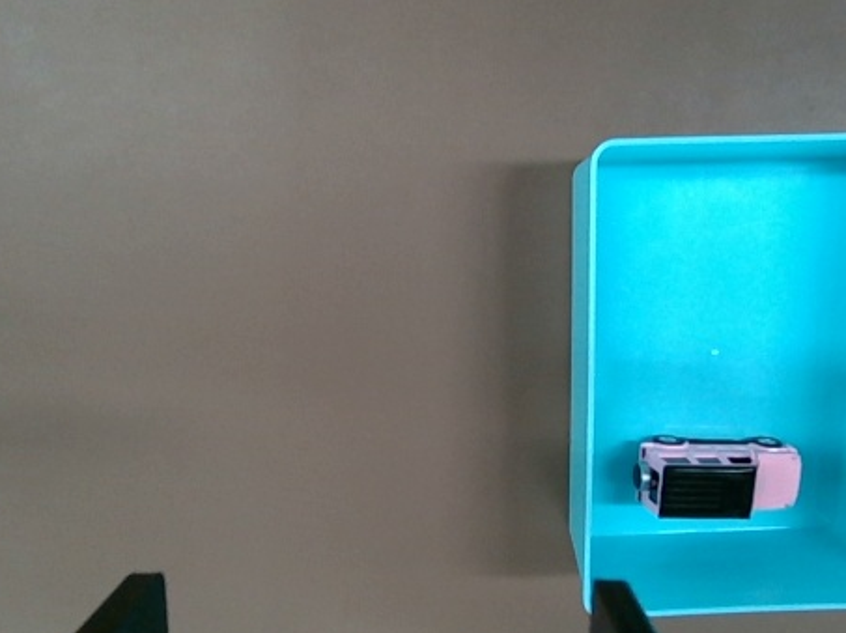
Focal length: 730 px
Operator: Tell me the along-axis distance from the gripper's tips to the turquoise bin at (587, 365). Measure in cm.
Robot: 30.7 cm.
Operator: Tell me the along-axis distance from the gripper's tips to the pink jeep toy at (719, 478). Measure in cm.
Robot: 35.0 cm.
Operator: how do i move the hand so it points straight at the turquoise bin at (587, 365), left/right and up/down
Measure in cm.
Robot: Right 11.4 cm / up 0.2 cm.
Operator: Should you shift left or right to be lined up with the pink jeep toy at (719, 478)?
Robot: Right.
